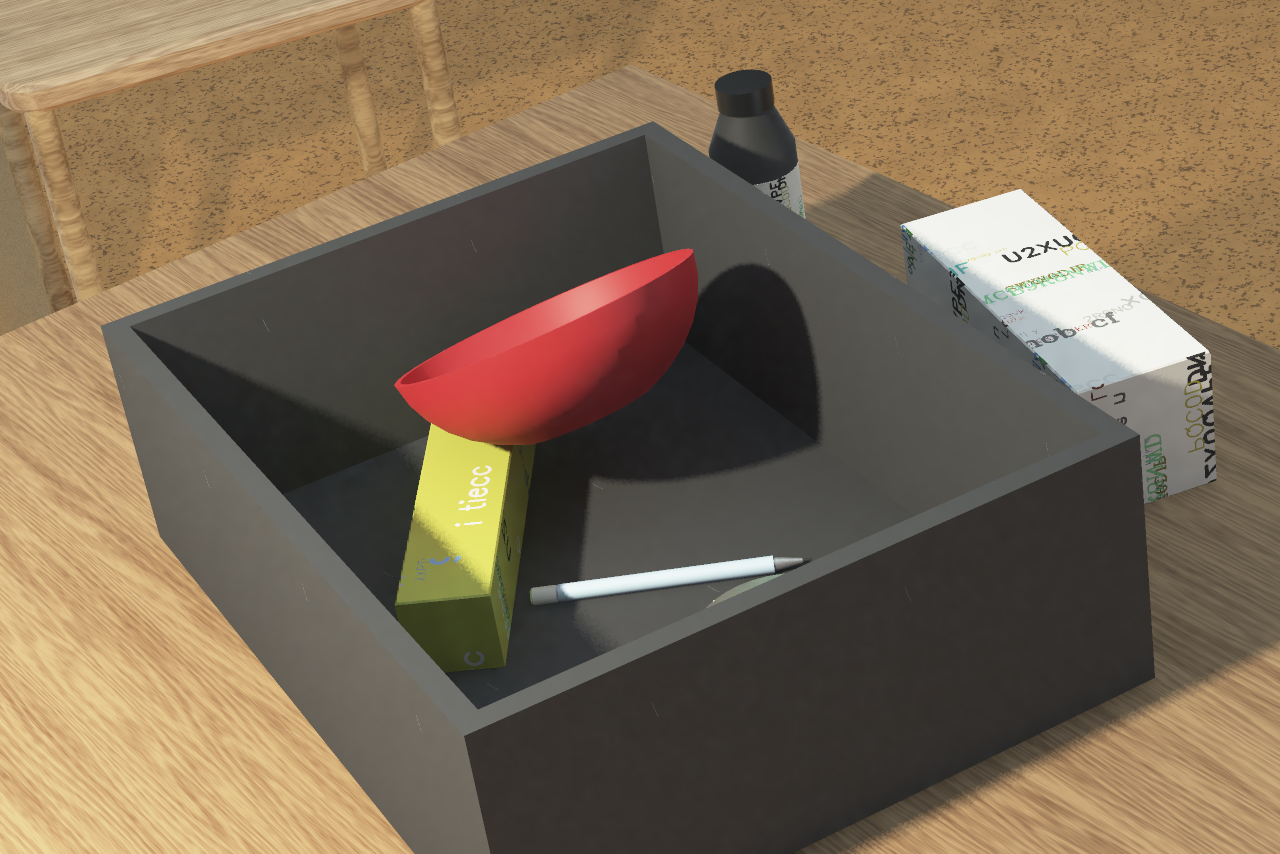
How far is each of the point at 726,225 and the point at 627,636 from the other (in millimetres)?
228

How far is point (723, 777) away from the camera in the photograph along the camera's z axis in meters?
1.07

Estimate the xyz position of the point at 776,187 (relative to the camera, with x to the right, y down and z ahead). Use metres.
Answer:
(0.071, -0.125, 1.459)

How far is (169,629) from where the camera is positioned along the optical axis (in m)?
1.31

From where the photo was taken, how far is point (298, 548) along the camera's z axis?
1124mm

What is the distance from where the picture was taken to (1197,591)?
121.6 cm

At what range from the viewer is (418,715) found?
3.441 feet

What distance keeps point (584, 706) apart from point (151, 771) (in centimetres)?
27.6

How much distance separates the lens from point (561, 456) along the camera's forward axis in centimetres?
138.0

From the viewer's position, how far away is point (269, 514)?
1.15 m

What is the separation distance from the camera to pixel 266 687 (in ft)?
4.12

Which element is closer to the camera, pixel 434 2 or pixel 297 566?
pixel 297 566

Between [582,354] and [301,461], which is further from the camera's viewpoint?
[301,461]

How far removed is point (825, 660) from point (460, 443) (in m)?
0.31

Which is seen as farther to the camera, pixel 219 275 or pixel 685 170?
pixel 219 275

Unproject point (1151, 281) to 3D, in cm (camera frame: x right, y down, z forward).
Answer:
(53.0, -15.1, 290.1)

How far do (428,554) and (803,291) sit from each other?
0.712ft

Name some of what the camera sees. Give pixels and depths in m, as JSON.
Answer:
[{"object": "pen", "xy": [662, 579], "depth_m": 1.265}, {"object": "bowl", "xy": [562, 359], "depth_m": 1.230}]
